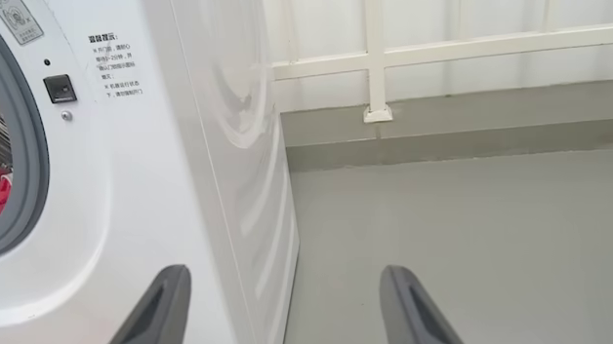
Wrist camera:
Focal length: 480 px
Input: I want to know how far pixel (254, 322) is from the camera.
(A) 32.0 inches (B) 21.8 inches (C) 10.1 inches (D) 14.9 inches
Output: (B) 21.8 inches
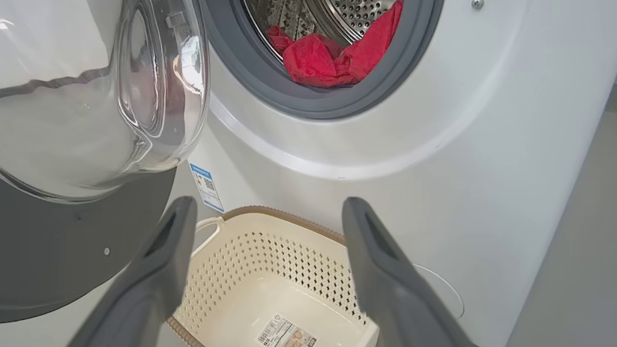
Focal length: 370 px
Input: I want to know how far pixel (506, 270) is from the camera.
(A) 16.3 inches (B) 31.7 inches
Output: (A) 16.3 inches
